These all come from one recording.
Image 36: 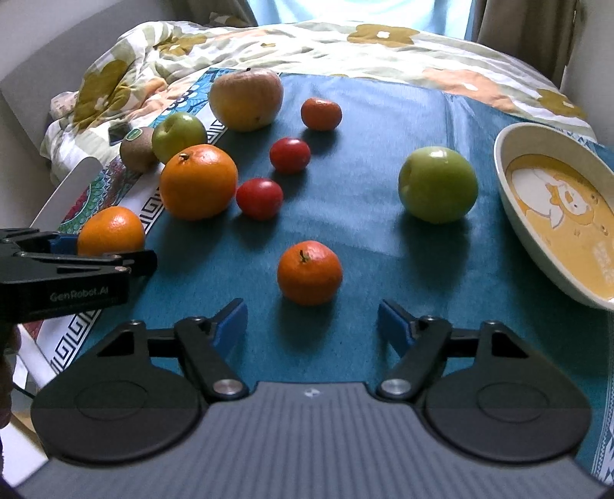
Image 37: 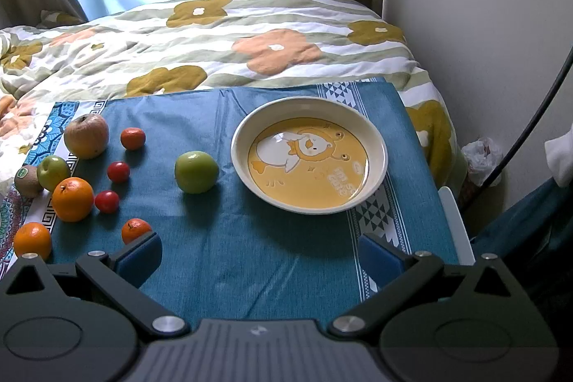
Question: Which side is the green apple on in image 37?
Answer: Left.

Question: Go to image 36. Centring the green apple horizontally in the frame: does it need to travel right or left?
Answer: Left.

